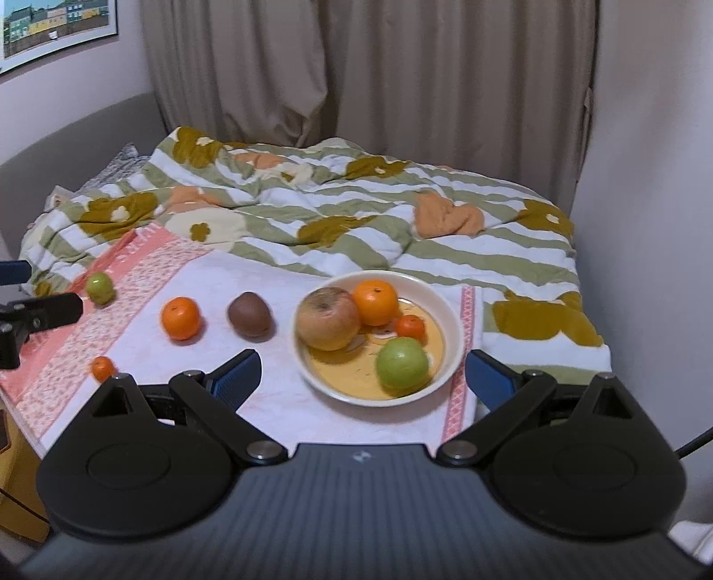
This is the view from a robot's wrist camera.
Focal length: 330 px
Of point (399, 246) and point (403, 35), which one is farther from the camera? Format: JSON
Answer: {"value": "point (403, 35)"}
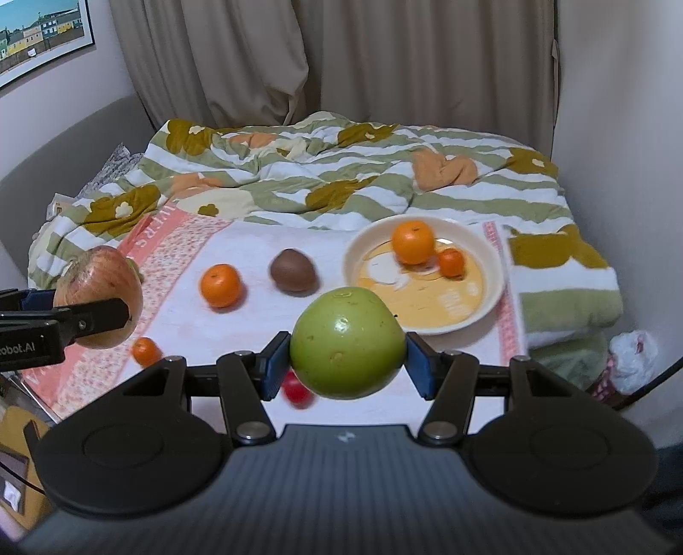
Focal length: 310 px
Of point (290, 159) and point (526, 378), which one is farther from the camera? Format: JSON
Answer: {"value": "point (290, 159)"}
